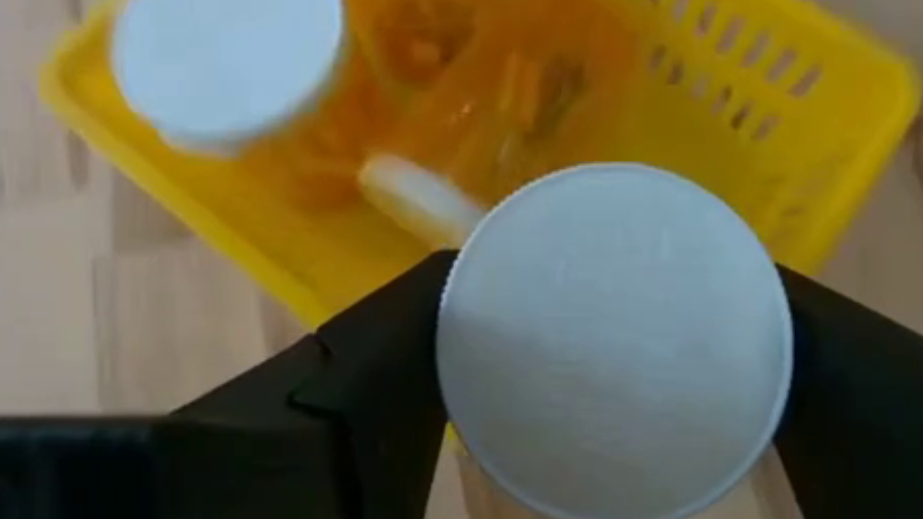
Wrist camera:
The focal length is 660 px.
Does the round white cap at 615,319 lie within pixel columns 0 to width / 2?
No.
Suppose the image were accidentally flipped left-to-right. On which side of centre would the yellow basket at 770,111 then be, right or left?
Left.
To keep a napkin apart from the round white cap at 615,319, which side of the photo, left or right, should it be placed on?
Left.
